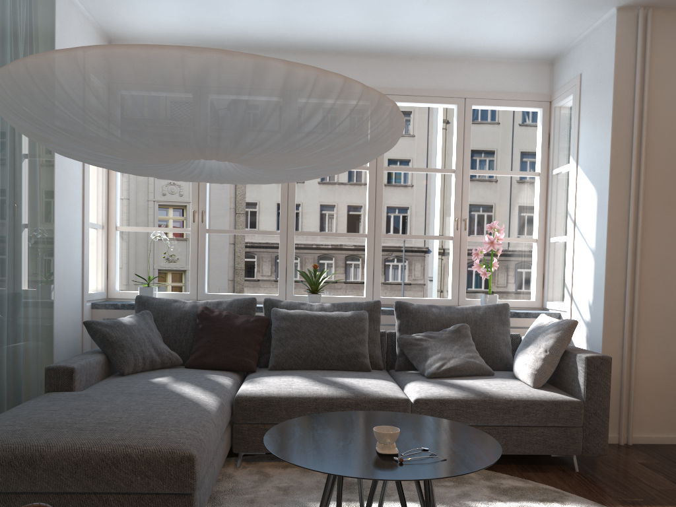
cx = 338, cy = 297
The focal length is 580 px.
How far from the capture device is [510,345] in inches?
159

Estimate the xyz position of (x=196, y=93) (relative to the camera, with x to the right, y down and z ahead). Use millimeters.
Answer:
(-383, -552, 1581)

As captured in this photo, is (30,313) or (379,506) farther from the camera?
(30,313)

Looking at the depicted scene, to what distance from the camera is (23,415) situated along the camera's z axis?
2448 millimetres

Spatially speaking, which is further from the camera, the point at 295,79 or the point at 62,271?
the point at 62,271

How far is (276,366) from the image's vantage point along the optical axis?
371 centimetres

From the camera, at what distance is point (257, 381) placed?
3.36m

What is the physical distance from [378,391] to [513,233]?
51.7 metres

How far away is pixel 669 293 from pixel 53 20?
4.19 m

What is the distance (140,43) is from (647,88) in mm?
3591

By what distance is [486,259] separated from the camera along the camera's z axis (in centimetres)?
5292

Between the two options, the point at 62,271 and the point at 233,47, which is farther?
the point at 233,47

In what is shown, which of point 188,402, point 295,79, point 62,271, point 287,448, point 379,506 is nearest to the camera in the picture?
point 295,79

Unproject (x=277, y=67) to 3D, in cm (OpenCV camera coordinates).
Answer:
(-16, -62, 157)

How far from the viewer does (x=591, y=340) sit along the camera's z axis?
3920mm

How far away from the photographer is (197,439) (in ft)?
7.43

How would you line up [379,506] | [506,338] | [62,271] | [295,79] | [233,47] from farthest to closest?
[233,47], [506,338], [62,271], [379,506], [295,79]

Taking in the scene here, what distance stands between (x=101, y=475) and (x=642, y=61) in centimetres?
387

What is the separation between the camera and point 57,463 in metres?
2.07

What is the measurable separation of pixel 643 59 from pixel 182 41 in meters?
3.23

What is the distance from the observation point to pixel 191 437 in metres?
2.27

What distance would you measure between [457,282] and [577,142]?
134 centimetres

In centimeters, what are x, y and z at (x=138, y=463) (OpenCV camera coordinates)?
(-71, 60, 209)
